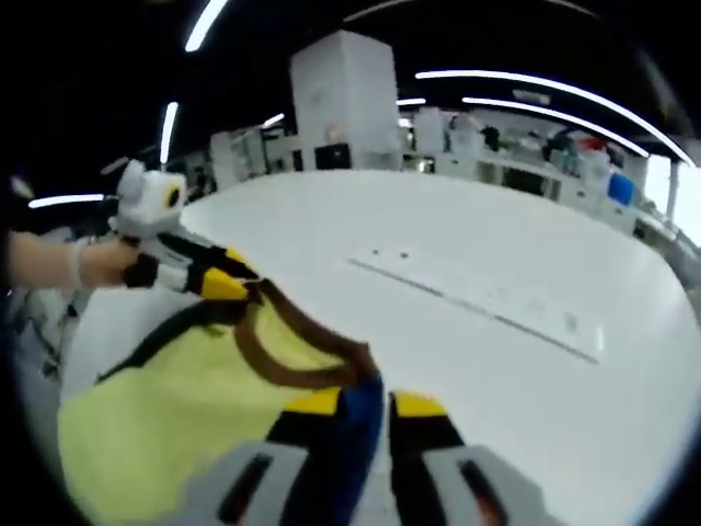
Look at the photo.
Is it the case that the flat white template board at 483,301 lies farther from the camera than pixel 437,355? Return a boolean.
True
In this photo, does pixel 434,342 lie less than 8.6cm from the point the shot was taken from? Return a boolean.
False
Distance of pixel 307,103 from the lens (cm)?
It's about 223.3cm away.
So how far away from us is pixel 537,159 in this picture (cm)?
Depth: 231.3cm.
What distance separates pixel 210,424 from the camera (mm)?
110mm from the camera.
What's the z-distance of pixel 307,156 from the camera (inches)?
Its depth is about 106.0in.
